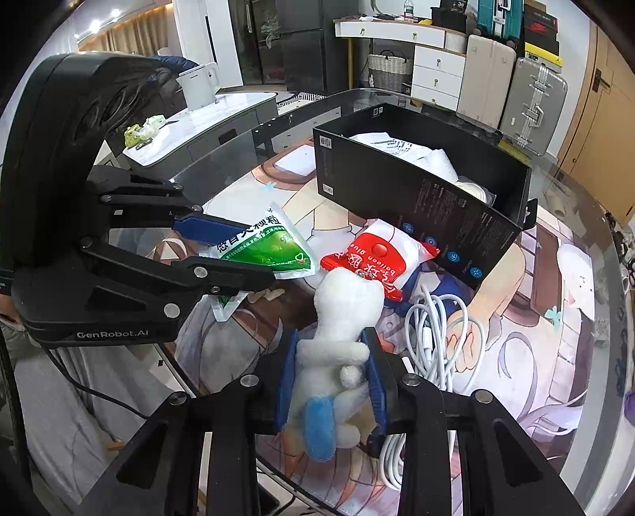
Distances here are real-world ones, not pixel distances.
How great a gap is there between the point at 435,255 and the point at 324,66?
2092 millimetres

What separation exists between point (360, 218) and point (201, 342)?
0.17 m

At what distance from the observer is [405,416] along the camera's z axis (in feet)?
0.22

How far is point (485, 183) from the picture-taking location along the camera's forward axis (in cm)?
20.3

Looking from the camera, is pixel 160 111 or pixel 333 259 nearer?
pixel 333 259

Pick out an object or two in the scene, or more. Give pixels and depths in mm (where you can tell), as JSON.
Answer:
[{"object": "coiled white cable", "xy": [441, 330]}, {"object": "red packet", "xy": [377, 254], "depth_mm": 166}, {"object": "white plush toy", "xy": [337, 349], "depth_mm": 100}]

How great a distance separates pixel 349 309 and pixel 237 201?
0.619ft

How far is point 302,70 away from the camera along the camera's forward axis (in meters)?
1.56

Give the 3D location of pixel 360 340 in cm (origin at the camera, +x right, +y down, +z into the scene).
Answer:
(1.5, 3.2, 11.6)

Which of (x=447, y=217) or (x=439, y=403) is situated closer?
(x=439, y=403)

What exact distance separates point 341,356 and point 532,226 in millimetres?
168

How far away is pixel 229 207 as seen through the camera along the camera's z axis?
23.5 centimetres

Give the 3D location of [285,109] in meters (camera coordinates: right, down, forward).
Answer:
(-0.333, -1.258, 1.525)

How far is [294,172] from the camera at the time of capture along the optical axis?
0.860 feet

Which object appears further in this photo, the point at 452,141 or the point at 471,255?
the point at 452,141

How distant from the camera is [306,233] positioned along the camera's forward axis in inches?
8.23

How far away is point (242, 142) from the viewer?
1.149ft

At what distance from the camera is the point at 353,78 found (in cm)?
156.9
